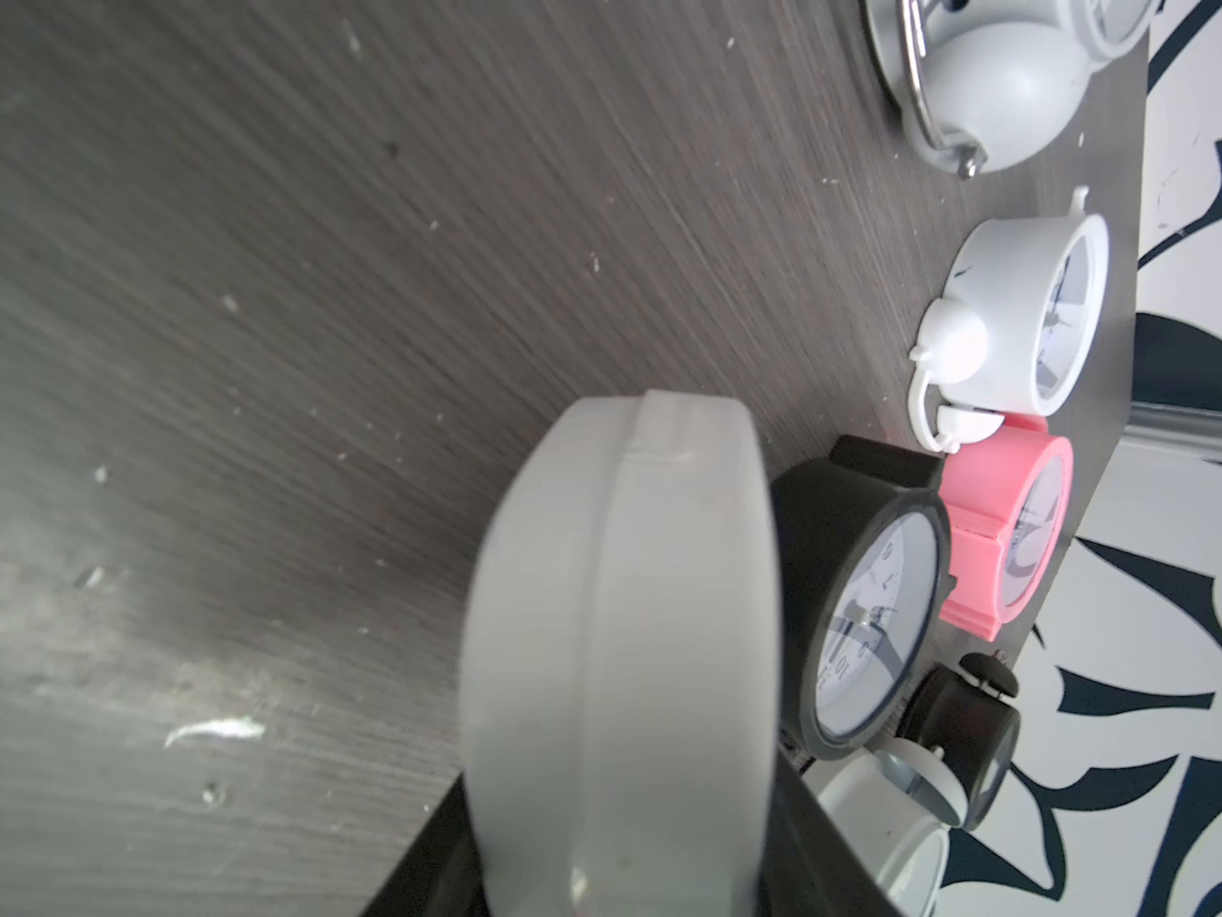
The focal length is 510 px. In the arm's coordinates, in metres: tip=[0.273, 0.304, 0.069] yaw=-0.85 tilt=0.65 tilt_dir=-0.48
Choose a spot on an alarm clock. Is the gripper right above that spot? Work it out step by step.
Alarm clock: at (860, 533)
Where the gripper would land: (523, 617)
Error right in the image: about 0.101 m
Error up in the image: about 0.012 m
Image right, in the arm's axes = (cos(yaw), sin(yaw)) = (cos(-0.85), sin(-0.85)) = (0.660, -0.751)
Image up, in the arm's axes = (-sin(yaw), cos(yaw)) = (0.751, 0.660)
Move = error right * image right + error up * image up = 0.101 * (0.660, -0.751) + 0.012 * (0.751, 0.660) = (0.076, -0.068) m
Target = tip + move = (0.273, 0.304) + (0.076, -0.068) = (0.349, 0.236) m
Length of the move = sqrt(0.076^2 + (-0.068)^2) = 0.102 m
Lined up (within 0.02 m)? 0.102 >= 0.02, so no
